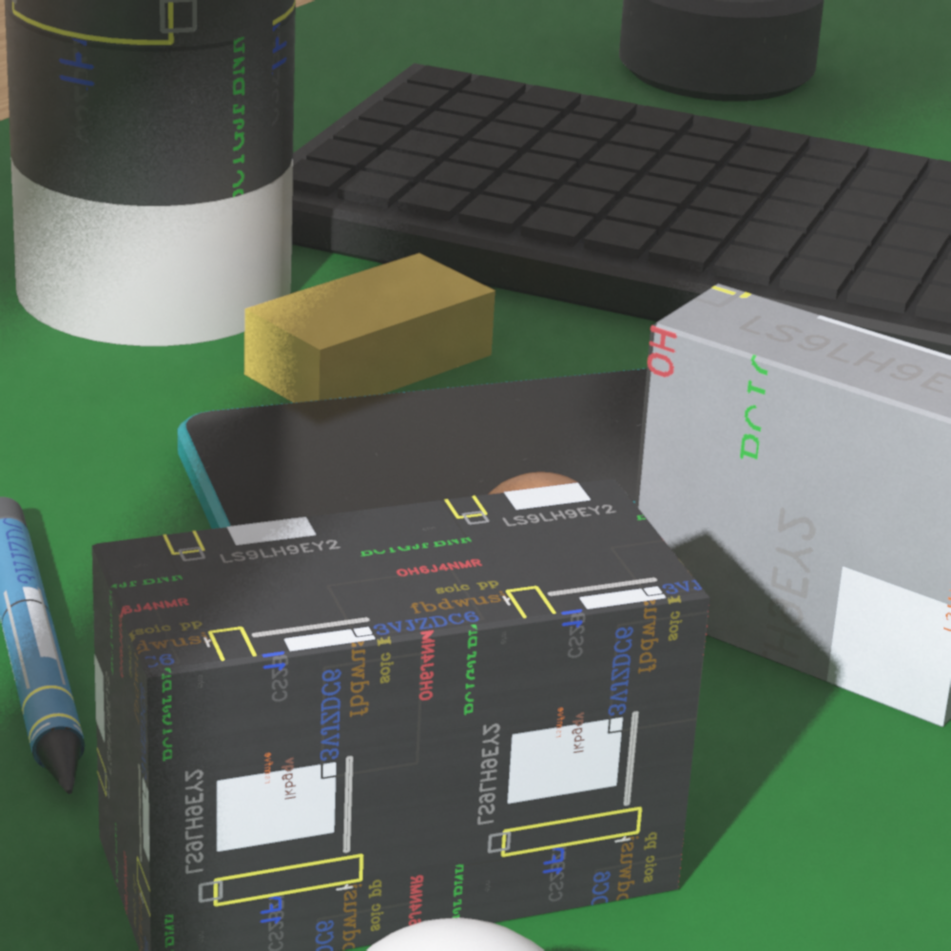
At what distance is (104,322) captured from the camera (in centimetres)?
67.4

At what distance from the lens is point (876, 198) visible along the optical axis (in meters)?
0.748

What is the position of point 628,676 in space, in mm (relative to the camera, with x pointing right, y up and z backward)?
(27, -36, -451)

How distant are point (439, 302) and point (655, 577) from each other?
0.736 ft

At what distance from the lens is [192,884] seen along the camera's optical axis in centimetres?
44.1

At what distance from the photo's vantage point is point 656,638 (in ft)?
1.474

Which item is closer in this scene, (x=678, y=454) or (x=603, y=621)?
(x=603, y=621)

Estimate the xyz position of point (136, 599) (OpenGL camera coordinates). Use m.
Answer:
(-0.058, -0.021, -0.437)

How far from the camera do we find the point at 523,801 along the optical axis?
0.457 metres

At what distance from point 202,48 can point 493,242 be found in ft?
0.369

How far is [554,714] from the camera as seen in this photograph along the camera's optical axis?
0.450 metres

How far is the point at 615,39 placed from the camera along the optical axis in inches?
36.07

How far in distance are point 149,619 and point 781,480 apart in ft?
0.520

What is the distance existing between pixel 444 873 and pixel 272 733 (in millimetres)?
49

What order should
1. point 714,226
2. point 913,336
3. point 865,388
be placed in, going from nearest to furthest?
point 865,388
point 913,336
point 714,226

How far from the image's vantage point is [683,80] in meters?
0.860

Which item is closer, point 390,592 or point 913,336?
point 390,592
